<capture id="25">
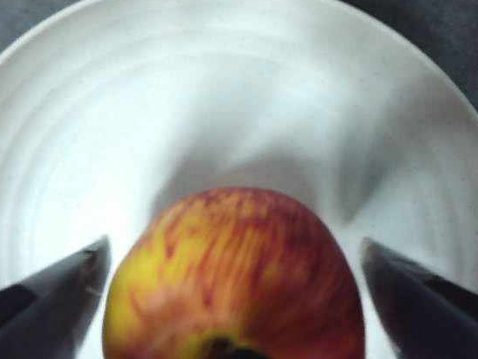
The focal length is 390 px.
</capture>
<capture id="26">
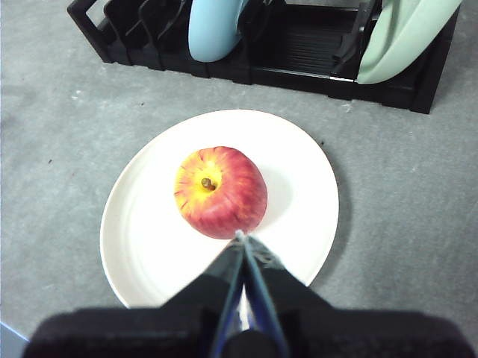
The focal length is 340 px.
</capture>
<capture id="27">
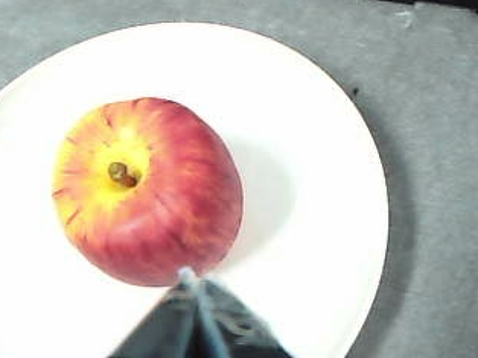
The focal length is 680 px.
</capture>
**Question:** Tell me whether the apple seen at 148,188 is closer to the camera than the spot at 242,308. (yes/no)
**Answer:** No.

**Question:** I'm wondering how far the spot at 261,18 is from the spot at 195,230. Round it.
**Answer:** 15 cm.

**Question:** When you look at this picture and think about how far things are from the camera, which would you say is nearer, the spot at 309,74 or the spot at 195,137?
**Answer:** The spot at 195,137.

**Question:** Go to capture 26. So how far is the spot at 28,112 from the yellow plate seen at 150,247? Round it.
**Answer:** 28 cm.

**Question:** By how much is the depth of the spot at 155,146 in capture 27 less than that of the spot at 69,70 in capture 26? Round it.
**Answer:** 23 cm.

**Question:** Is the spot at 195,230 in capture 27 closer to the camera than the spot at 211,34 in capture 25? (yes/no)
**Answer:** No.

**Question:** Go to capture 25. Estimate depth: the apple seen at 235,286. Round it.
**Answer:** 8 cm.

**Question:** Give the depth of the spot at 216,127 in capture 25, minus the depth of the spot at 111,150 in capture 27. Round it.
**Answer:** -10 cm.

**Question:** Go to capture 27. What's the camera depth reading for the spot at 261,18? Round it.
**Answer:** 35 cm.

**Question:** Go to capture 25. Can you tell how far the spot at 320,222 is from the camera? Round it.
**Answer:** 11 cm.

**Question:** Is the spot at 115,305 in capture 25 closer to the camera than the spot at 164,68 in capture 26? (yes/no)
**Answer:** Yes.

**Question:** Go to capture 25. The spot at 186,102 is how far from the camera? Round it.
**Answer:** 14 cm.

